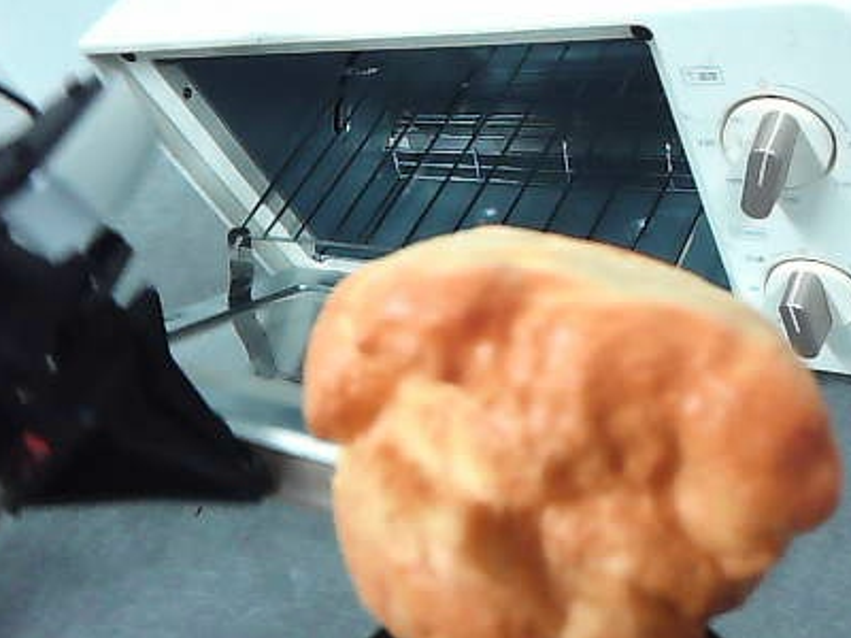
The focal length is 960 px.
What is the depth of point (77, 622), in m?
0.515
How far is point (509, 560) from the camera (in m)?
0.079
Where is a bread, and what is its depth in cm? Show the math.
Location: (564, 479)
Endpoints: (338, 289), (736, 606)
Apparent size = √((736 − 338)² + (606 − 289)²) = 509 px
Actual size ≈ 4.6 cm
Distance = focal length × actual size / apparent size = 960 × 4.6 / 509 = 8.7 cm
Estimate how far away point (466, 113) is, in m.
0.584
